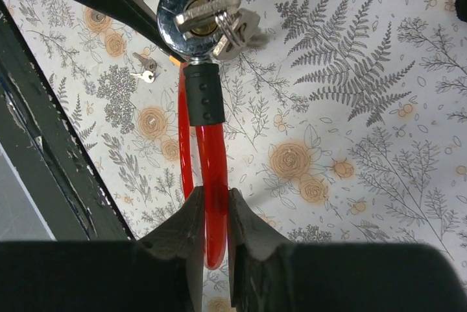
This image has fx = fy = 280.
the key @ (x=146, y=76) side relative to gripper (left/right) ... Left
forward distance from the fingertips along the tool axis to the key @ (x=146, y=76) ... 210 millimeters
